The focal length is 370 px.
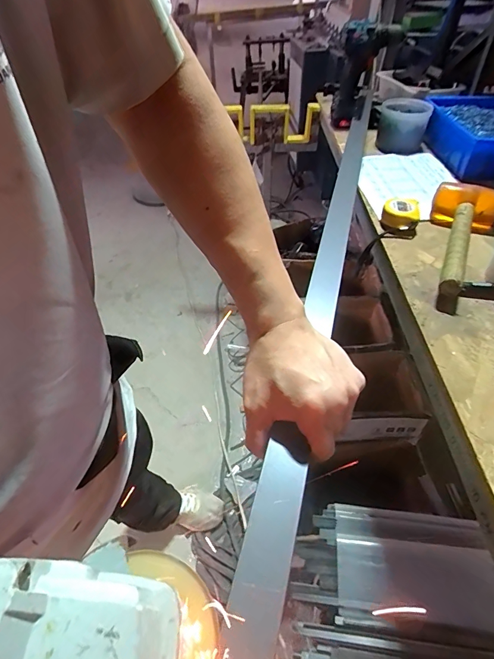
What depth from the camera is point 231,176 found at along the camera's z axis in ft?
1.026

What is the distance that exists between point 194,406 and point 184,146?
125.6 cm

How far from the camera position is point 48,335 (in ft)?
0.735

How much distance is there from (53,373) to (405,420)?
0.844 m

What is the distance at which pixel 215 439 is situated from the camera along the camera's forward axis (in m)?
1.364

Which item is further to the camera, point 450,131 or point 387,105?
point 387,105

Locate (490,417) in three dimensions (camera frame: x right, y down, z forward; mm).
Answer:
(270, 98, 413)

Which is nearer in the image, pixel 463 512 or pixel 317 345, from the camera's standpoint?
pixel 317 345

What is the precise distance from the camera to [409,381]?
0.962 m

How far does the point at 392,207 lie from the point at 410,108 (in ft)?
1.323

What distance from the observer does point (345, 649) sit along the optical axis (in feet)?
1.962

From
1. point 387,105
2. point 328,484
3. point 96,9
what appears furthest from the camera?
point 328,484

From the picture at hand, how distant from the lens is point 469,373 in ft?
1.481

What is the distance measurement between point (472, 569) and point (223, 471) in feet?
2.666

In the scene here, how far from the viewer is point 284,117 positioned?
1270 millimetres

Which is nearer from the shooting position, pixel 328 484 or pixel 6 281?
pixel 6 281

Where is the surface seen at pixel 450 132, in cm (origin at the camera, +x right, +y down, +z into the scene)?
(45.0, -43.5, 82.6)

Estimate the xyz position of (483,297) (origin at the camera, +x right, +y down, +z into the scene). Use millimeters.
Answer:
(343, -46, 541)

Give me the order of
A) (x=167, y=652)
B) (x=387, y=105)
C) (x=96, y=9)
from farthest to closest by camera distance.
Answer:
1. (x=387, y=105)
2. (x=96, y=9)
3. (x=167, y=652)

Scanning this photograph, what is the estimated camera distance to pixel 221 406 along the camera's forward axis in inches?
57.93

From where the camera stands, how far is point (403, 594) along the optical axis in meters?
0.637

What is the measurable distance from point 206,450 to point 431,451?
0.758 meters

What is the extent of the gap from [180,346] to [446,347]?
1.443 m
